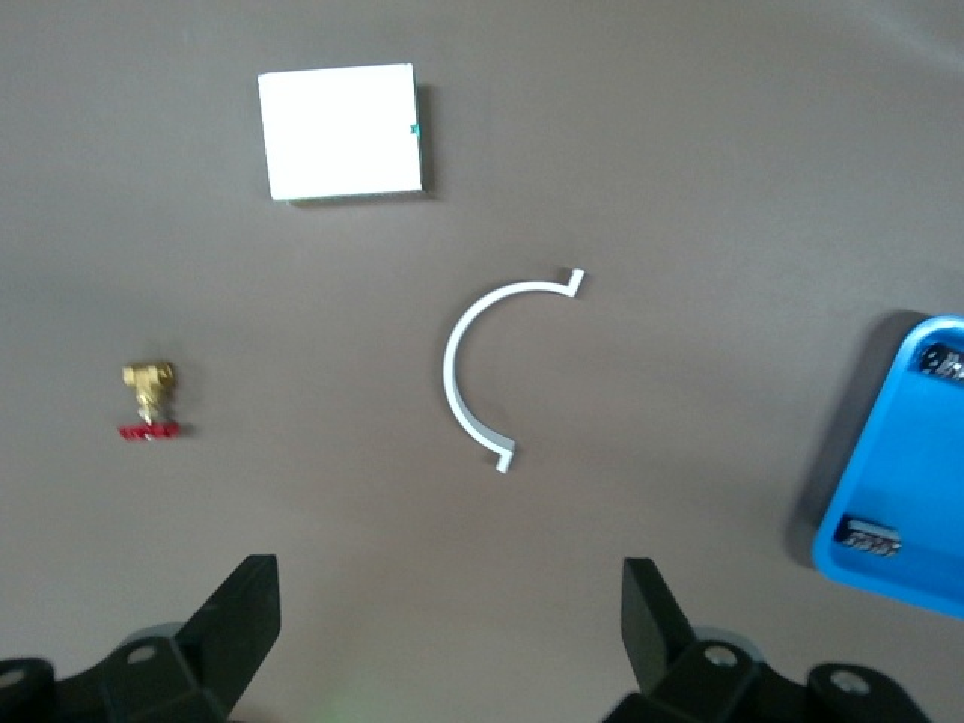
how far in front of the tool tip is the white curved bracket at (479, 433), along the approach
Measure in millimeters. The fingertips would draw even with the white curved bracket at (479, 433) after a forward move of 376 millimeters.
